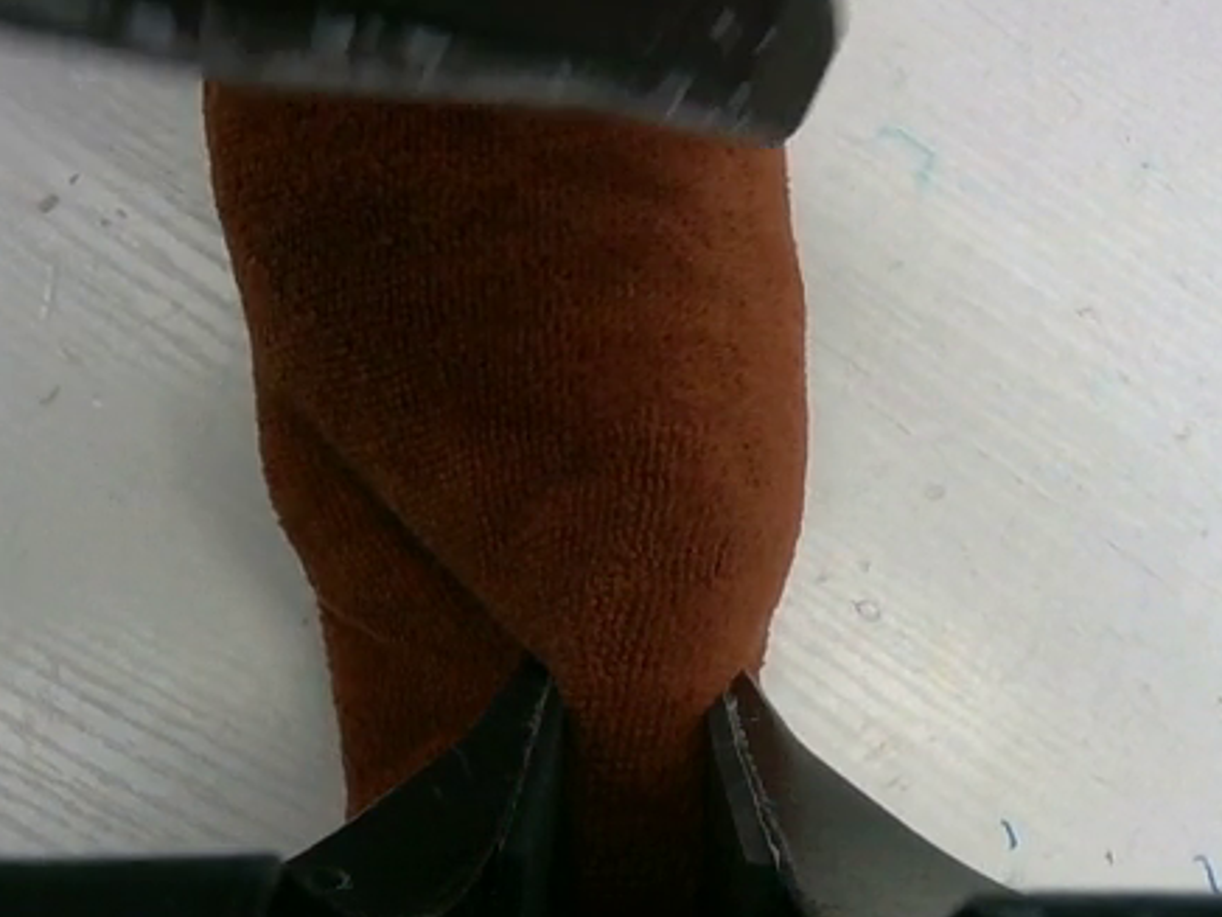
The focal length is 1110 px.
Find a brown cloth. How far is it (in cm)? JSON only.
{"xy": [528, 321], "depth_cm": 13.7}
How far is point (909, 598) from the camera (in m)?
0.194
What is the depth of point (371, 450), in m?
0.141
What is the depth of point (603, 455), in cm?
13.5
